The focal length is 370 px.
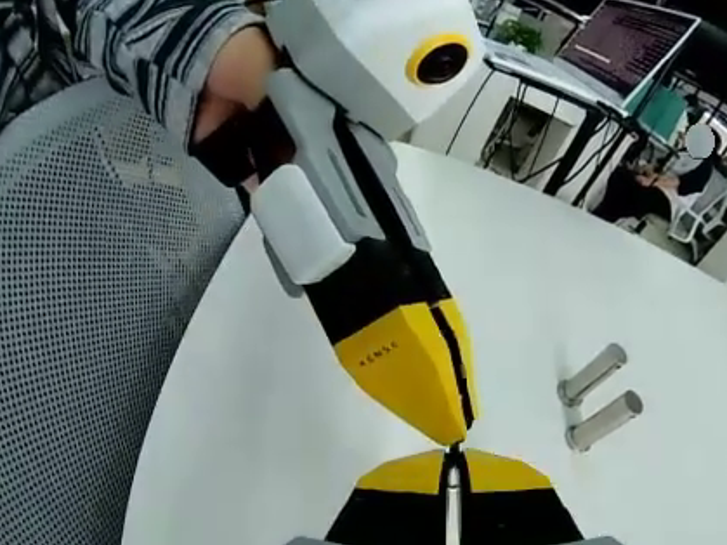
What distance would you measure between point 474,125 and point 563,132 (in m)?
0.525

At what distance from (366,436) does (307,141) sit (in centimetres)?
17.0

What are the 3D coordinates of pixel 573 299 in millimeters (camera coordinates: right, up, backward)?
(224, -28, -348)

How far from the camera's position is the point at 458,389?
119 mm

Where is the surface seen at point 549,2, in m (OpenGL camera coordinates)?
(2.173, 3.600, -3.373)

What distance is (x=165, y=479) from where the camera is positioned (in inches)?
6.22

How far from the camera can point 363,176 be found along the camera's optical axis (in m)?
0.132

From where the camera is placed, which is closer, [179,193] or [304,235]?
[304,235]

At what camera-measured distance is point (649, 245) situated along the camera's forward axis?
1.735 feet

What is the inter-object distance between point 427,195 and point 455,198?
0.037 metres

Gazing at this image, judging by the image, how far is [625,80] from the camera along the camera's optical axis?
0.443 meters

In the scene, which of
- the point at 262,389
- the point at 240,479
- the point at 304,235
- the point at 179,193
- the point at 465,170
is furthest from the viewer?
the point at 465,170

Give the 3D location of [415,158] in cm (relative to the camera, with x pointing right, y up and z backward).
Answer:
(6.6, 15.4, -47.7)

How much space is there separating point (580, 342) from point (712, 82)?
1825 millimetres

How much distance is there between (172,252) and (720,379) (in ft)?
2.176

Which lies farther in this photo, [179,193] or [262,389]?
[179,193]

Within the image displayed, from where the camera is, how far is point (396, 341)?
0.108 meters

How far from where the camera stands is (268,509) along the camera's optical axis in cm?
16.3

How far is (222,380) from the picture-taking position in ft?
0.691

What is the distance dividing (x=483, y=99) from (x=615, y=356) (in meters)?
1.927

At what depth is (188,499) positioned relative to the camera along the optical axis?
0.155m

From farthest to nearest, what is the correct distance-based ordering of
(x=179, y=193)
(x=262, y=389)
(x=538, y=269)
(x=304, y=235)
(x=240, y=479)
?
(x=538, y=269) → (x=179, y=193) → (x=262, y=389) → (x=240, y=479) → (x=304, y=235)

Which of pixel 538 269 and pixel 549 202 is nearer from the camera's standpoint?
pixel 538 269
